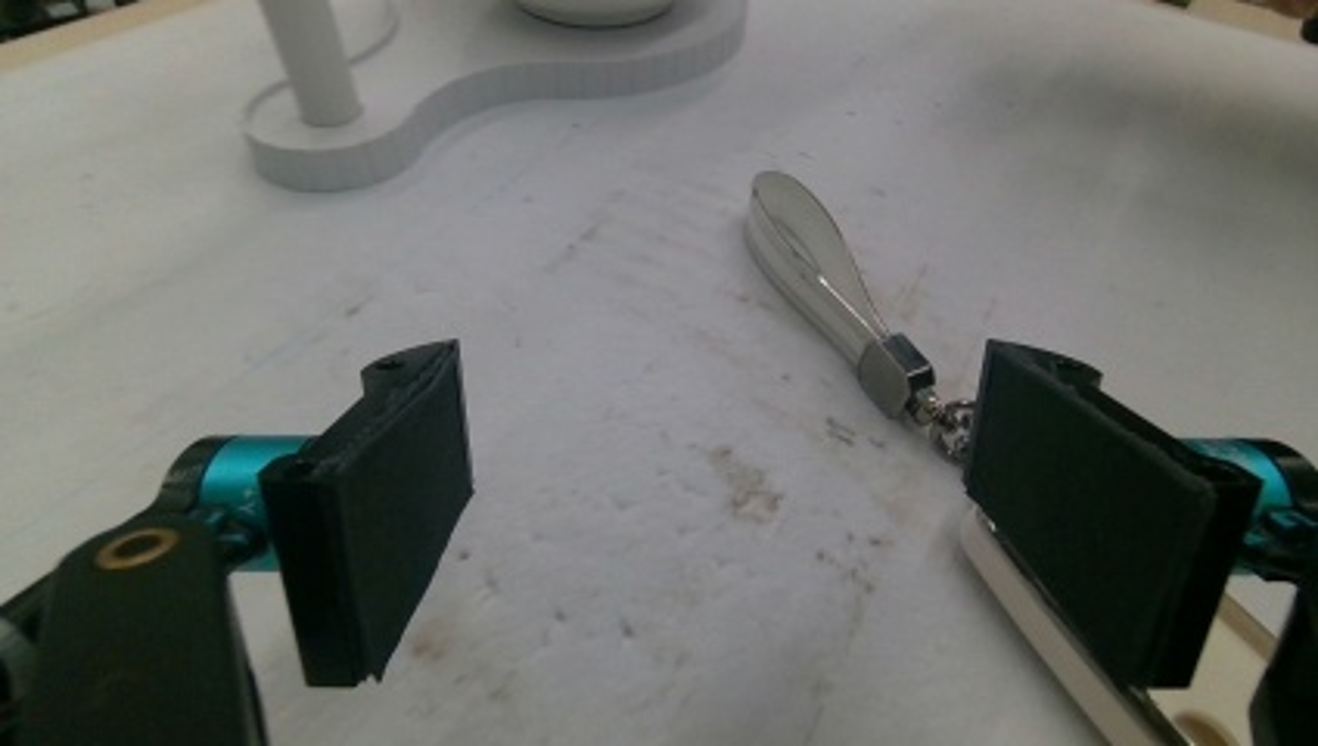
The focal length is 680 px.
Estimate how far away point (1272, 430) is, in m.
0.182
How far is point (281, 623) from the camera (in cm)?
12.7
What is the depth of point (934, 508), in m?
0.161
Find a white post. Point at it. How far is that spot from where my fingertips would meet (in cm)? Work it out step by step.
Where the fingertips would meet: at (716, 417), depth: about 11.4 cm
White post: at (337, 107), depth: about 22.7 cm
Ahead = object depth - fingertip depth = 22.7 - 11.4 = 11.3 cm
Right of the fingertips: about -11.8 cm
Down from the fingertips: about -9.7 cm
Distance = sqrt(ahead^2 + right^2 + down^2) = sqrt(11.3^2 + (-11.8)^2 + (-9.7)^2) = 19.0 cm
